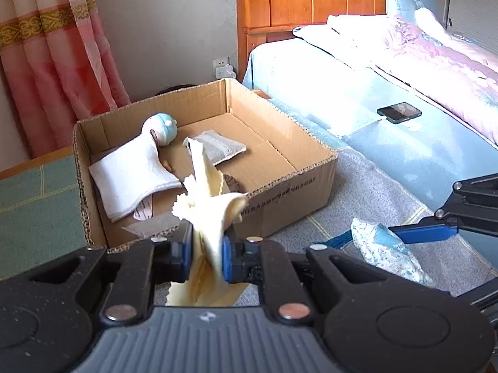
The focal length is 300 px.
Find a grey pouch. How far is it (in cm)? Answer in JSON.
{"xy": [219, 148], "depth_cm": 36.9}
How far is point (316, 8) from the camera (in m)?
1.20
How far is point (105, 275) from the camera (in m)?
0.08
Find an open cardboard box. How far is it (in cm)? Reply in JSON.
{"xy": [294, 202], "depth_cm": 28.2}
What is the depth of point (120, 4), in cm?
103.7
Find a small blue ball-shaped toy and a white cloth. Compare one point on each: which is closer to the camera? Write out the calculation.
Small blue ball-shaped toy: at (163, 130), depth ~ 39.6 cm
White cloth: at (131, 177), depth ~ 33.7 cm
Depths: 33.7 < 39.6
Answer: white cloth
